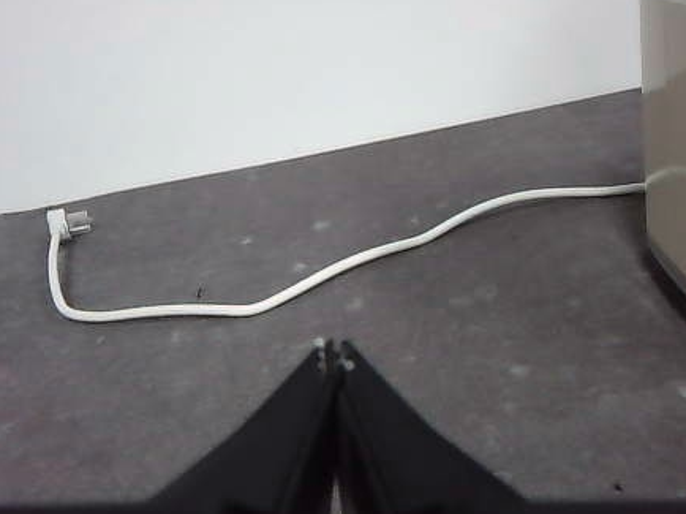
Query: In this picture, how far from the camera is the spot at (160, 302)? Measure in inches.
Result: Roughly 20.9in.
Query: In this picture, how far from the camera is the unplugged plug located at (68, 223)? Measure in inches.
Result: Roughly 27.3in.
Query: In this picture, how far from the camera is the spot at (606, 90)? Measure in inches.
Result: Roughly 30.5in.
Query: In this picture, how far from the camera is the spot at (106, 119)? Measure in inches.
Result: Roughly 29.6in.
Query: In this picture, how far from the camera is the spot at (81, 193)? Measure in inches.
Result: Roughly 31.1in.
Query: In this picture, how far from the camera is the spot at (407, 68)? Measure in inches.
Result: Roughly 29.6in.
